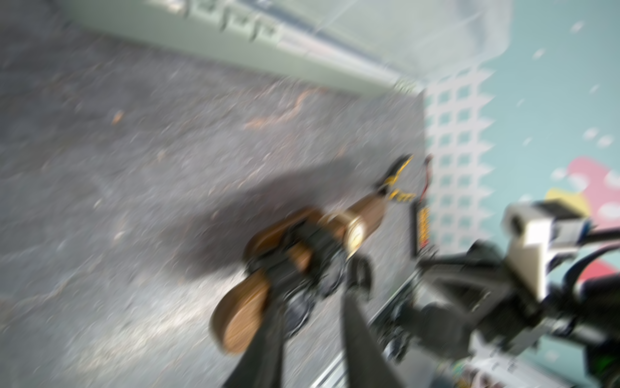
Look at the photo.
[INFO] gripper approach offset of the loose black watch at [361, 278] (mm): 218
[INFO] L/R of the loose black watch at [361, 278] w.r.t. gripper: right
